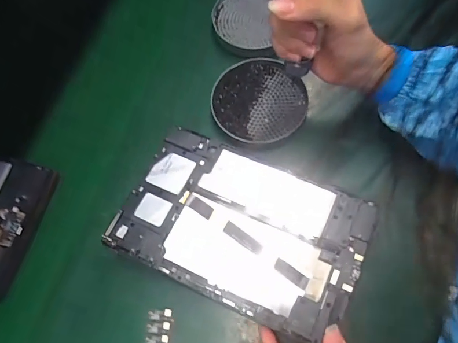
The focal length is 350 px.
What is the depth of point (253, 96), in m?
0.42
